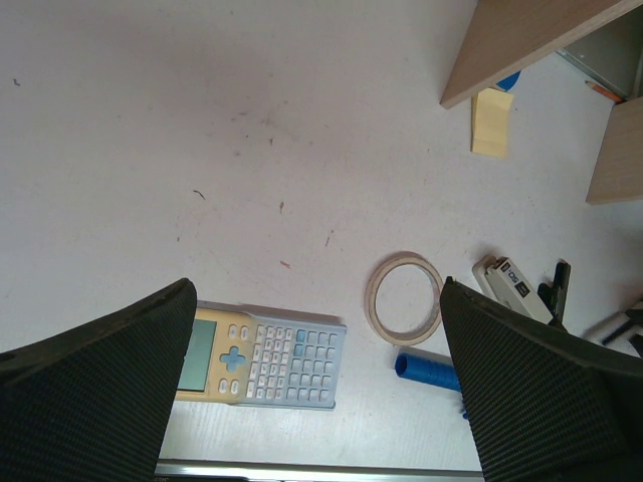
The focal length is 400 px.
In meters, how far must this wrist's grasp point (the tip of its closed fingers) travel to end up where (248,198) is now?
0.232

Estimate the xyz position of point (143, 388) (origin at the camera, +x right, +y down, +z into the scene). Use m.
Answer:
(-0.048, 0.039, 0.105)

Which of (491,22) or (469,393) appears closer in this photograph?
(469,393)

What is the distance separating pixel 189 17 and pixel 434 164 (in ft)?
0.926

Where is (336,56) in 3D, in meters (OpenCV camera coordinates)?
(0.015, -0.187, 0.399)

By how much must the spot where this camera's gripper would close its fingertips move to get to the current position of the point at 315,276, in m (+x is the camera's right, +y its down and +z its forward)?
(-0.004, 0.017, 0.234)

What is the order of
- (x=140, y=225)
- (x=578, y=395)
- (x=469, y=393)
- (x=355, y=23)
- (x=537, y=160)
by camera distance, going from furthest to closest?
(x=537, y=160) → (x=355, y=23) → (x=140, y=225) → (x=469, y=393) → (x=578, y=395)

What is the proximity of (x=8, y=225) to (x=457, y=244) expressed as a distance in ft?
1.372

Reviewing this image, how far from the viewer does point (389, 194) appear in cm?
41.4

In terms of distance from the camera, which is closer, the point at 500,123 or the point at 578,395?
the point at 578,395

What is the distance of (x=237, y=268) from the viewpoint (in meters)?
0.358

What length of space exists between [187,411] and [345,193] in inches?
9.72

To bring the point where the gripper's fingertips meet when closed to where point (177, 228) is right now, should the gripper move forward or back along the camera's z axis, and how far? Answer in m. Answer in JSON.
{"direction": "forward", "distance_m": 0.193}

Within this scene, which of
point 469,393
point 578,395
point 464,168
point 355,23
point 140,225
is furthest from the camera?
point 464,168

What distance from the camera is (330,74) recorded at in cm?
39.6

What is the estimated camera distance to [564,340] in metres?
0.088

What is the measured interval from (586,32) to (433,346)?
0.311 m

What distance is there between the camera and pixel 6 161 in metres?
0.302

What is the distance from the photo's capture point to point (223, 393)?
0.337 m

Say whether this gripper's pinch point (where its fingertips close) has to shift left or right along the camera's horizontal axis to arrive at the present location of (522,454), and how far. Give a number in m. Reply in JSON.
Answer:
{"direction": "right", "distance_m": 0.049}

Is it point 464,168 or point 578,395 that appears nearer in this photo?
point 578,395

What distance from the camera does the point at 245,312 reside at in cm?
34.8

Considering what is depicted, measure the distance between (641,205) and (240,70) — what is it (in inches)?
22.42

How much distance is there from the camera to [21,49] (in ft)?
1.009

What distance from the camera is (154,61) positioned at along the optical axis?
34.0 cm

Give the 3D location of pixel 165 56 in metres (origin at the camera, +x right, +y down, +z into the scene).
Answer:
(-0.137, -0.161, 0.343)

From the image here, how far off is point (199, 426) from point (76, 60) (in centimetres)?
32.4
